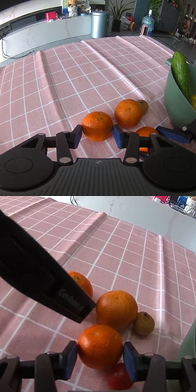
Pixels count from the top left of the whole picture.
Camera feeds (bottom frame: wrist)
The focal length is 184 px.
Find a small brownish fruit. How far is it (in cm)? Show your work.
Position in the image: (143, 323)
Edges: (139, 335), (149, 314)
Apparent size = √((149 - 139)² + (335 - 314)²) = 23 px
Physical size ≈ 2.7 cm
Distance from the camera = focal length × physical size / apparent size = 184 × 2.7 / 23 = 21.6 cm
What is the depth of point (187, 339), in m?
0.136
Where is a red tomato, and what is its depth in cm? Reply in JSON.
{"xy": [119, 377], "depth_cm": 14.9}
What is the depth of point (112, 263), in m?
0.303
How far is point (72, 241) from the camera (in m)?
0.314
